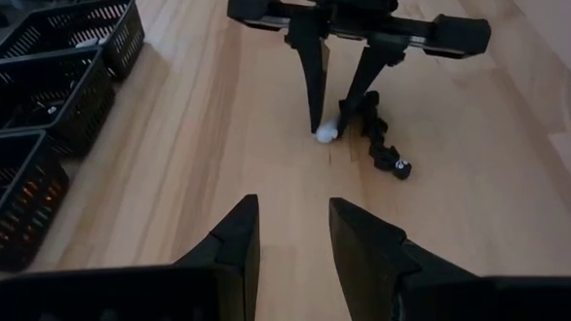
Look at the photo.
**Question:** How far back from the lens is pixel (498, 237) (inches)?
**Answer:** 7.5

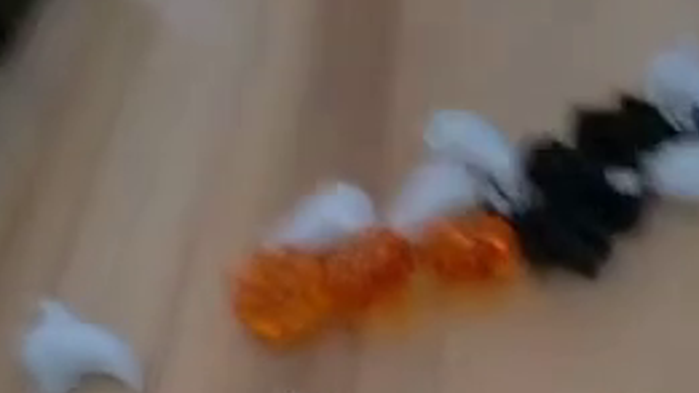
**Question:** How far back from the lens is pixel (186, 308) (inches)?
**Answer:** 8.7

